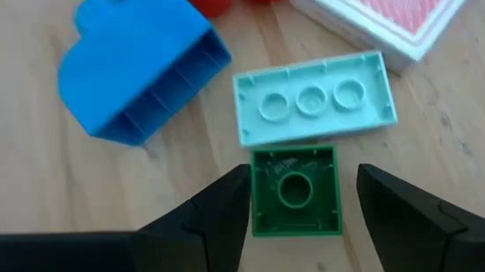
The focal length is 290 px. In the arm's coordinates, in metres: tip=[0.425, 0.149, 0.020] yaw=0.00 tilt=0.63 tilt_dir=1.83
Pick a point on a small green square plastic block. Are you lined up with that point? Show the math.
Small green square plastic block: pixel (294, 200)
Going straight down, the gripper lands at: (303, 175)
Gap right in the image ≈ -0.003 m
Gap up in the image ≈ -0.010 m
Image right, in the arm's axes = (cos(yaw), sin(yaw)) = (cos(0.00), sin(0.00)) = (1.000, 0.000)
Image up, in the arm's axes = (-sin(yaw), cos(yaw)) = (0.000, 1.000)
Move = gap right × image right + gap up × image up = -0.003 × (1.000, 0.000) + (-0.010) × (0.000, 1.000) = (-0.003, -0.010) m
Target = tip + move = (0.425, 0.149) + (-0.003, -0.010) = (0.422, 0.139) m
Length of the move = √((-0.003)² + (-0.010)²) = 0.010 m
Lined up (within 0.02 m)? 0.010 < 0.02, so yes
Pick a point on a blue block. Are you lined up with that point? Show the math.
Blue block: pixel (138, 63)
Going straight down, the gripper lands at: (303, 175)
Gap right in the image ≈ -0.061 m
Gap up in the image ≈ 0.041 m
Image right, in the arm's axes = (cos(yaw), sin(yaw)) = (cos(0.00), sin(0.00)) = (1.000, 0.000)
Image up, in the arm's axes = (-sin(yaw), cos(yaw)) = (0.000, 1.000)
Move = gap right × image right + gap up × image up = -0.061 × (1.000, 0.000) + 0.041 × (0.000, 1.000) = (-0.061, 0.041) m
Target = tip + move = (0.425, 0.149) + (-0.061, 0.041) = (0.364, 0.190) m
Length of the move = √((-0.061)² + 0.041²) = 0.073 m
Lined up (within 0.02 m)? 0.073 ≥ 0.02, so no
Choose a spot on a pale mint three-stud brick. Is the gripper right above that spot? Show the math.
Pale mint three-stud brick: pixel (315, 99)
Going straight down, the gripper lands at: (303, 175)
Gap right in the image ≈ 0.005 m
Gap up in the image ≈ 0.031 m
Image right, in the arm's axes = (cos(yaw), sin(yaw)) = (cos(0.00), sin(0.00)) = (1.000, 0.000)
Image up, in the arm's axes = (-sin(yaw), cos(yaw)) = (0.000, 1.000)
Move = gap right × image right + gap up × image up = 0.005 × (1.000, 0.000) + 0.031 × (0.000, 1.000) = (0.005, 0.031) m
Target = tip + move = (0.425, 0.149) + (0.005, 0.031) = (0.430, 0.180) m
Length of the move = √(0.005² + 0.031²) = 0.031 m
Lined up (within 0.02 m)? 0.031 ≥ 0.02, so no
